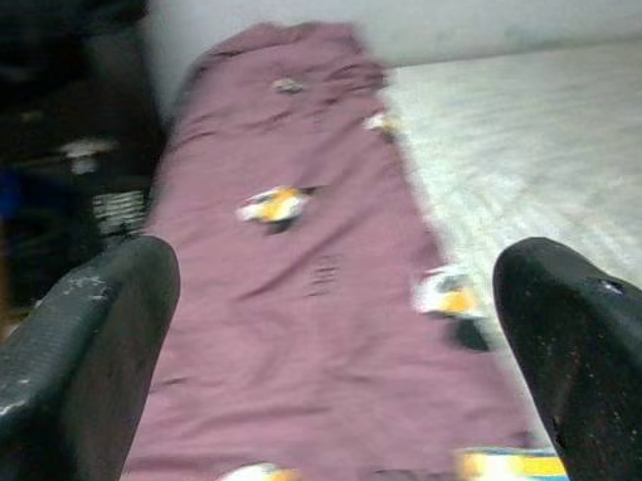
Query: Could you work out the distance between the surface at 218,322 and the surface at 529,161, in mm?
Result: 599 millimeters.
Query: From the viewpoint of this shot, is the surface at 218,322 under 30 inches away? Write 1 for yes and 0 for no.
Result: 1
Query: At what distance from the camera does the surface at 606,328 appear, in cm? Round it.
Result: 7 centimeters.
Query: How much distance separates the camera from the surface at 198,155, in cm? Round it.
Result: 95 centimeters.
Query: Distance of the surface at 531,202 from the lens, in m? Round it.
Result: 0.78 meters.
